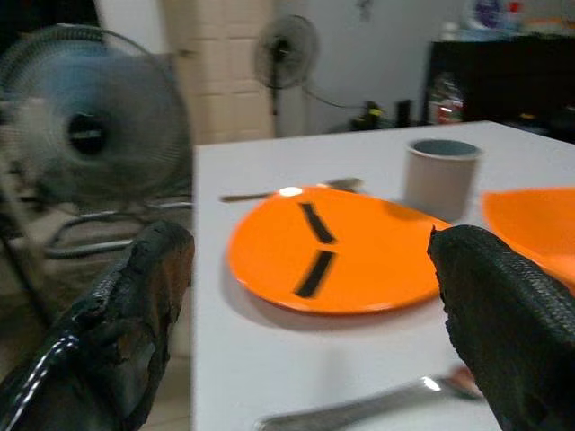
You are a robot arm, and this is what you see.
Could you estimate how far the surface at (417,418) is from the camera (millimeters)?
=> 217 millimeters
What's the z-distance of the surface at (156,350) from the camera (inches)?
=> 2.8 inches
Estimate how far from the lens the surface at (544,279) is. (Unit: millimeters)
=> 66 millimeters
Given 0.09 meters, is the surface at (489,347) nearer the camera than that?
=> Yes
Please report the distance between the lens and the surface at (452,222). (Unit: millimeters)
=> 431 millimeters
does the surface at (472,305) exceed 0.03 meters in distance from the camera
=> Yes
